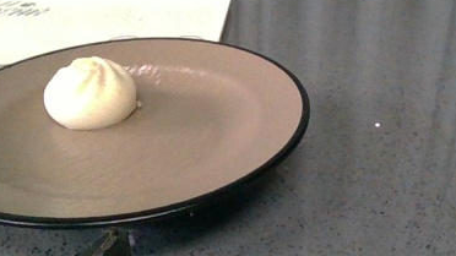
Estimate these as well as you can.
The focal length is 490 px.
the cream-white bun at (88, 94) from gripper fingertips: 24.5 centimetres
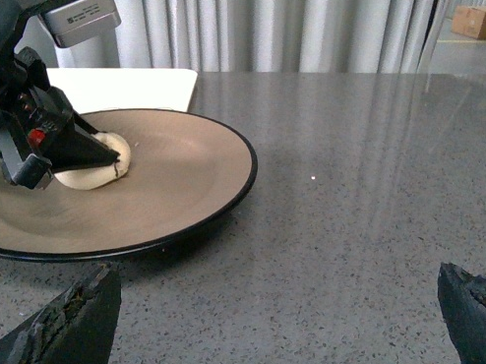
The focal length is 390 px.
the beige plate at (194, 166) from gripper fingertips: 24.0 centimetres
